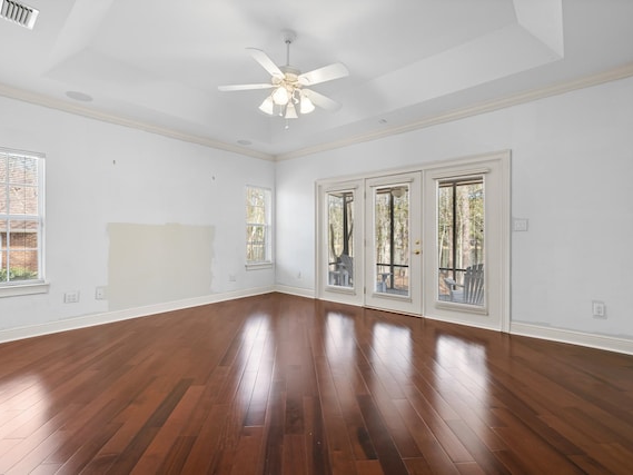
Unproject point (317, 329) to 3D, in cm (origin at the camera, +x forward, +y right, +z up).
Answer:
(399, 1, -113)

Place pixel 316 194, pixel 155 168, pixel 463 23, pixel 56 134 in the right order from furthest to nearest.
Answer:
pixel 316 194 → pixel 155 168 → pixel 56 134 → pixel 463 23

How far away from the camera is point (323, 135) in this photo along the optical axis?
17.3 ft

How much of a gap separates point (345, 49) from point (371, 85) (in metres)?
0.87

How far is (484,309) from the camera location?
161 inches

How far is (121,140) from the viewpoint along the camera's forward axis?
4519 mm

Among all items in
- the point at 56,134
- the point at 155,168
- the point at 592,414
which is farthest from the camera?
the point at 155,168

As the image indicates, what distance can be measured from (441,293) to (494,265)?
31.6 inches

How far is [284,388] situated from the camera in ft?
7.97

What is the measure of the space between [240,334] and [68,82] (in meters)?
3.35

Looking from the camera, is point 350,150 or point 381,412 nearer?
point 381,412

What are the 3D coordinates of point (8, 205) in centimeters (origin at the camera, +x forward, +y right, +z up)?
(367, -348, 37)

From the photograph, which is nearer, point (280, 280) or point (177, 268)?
point (177, 268)

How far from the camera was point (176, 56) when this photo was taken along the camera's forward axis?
3.67m

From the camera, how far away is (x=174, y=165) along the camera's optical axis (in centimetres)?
509

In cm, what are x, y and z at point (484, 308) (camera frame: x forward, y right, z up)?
(409, 211, -89)

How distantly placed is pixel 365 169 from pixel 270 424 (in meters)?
4.12

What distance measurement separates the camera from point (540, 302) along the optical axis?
12.1ft

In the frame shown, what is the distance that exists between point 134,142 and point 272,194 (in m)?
2.65

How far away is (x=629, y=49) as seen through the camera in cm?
291

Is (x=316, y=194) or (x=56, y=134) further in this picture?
(x=316, y=194)

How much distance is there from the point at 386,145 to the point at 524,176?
1953 millimetres

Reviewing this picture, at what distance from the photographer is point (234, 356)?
3105mm
